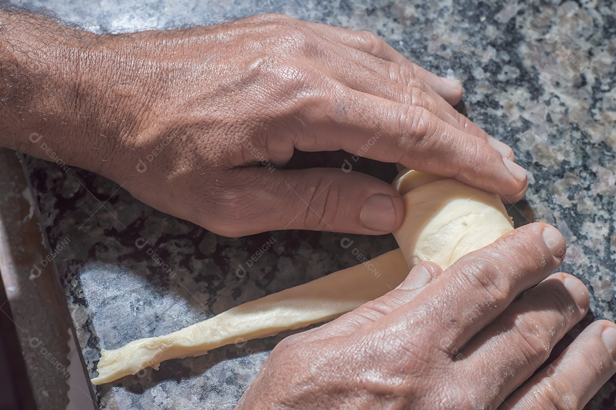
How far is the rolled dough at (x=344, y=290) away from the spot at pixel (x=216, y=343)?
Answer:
5.7 cm
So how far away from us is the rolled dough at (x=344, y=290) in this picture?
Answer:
28.3 cm
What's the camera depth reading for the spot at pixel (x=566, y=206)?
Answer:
30.2 cm
